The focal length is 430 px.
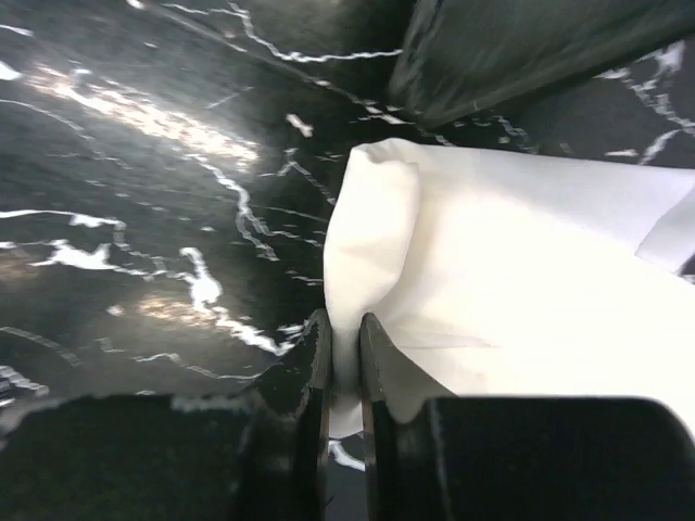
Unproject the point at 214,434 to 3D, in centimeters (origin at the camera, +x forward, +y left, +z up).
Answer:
(4.2, 1.4, -1.7)

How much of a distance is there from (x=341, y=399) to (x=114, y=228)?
89 mm

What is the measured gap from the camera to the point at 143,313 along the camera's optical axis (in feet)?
0.469

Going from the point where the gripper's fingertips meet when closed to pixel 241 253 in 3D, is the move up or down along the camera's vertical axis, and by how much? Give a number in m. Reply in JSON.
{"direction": "up", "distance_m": 0.023}

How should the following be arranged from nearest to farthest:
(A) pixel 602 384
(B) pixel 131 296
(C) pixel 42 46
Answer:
(C) pixel 42 46
(B) pixel 131 296
(A) pixel 602 384

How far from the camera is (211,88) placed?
0.126 metres

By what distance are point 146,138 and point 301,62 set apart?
0.171ft

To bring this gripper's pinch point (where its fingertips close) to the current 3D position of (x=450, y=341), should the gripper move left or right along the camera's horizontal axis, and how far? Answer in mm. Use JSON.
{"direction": "right", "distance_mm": 38}

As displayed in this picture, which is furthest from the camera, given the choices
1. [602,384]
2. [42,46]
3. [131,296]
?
[602,384]

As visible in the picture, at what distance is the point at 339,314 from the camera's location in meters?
0.128

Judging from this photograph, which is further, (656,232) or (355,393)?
(656,232)

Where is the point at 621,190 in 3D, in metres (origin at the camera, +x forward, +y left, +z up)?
(0.148, -0.095, 0.026)

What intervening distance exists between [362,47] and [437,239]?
6.5cm

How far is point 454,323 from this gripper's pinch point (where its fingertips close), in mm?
39

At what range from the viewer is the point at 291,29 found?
0.124 m

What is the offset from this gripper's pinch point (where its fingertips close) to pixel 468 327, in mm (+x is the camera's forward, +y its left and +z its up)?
(6, -44, -3)

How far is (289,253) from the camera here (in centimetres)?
14.4

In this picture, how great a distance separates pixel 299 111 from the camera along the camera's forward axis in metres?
0.131

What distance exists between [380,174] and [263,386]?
0.241 ft

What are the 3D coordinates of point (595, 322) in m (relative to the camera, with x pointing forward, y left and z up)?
(0.161, -0.093, -0.022)

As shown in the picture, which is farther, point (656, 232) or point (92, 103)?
point (656, 232)

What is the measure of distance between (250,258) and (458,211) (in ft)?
0.234

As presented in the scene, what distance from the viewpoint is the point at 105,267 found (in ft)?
0.448

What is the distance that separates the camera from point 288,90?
0.423 ft

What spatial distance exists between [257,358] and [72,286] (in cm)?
6.5

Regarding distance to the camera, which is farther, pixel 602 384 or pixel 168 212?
pixel 602 384

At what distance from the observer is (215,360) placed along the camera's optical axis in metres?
0.152
